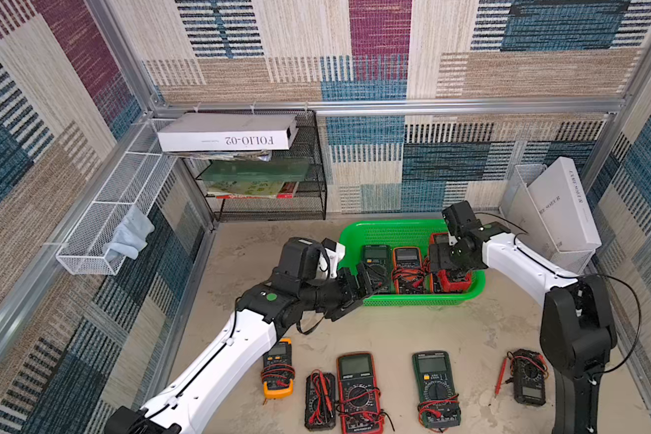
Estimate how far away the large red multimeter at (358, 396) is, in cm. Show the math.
Physical span ≈ 9.5 cm
Endpoints: (337, 399), (380, 394)
Span in pixels = √((380 - 337)² + (399 - 394)²) = 43 px
Focal length ≈ 380 px
Distance = focal length × physical span / span in pixels = 380 × 9.5 / 43 = 84.0 cm
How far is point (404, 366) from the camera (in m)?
0.905
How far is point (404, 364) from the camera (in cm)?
91.0
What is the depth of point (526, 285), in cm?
62.2
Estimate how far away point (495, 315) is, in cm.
100.2
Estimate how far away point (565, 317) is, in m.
0.539
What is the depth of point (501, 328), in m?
0.978
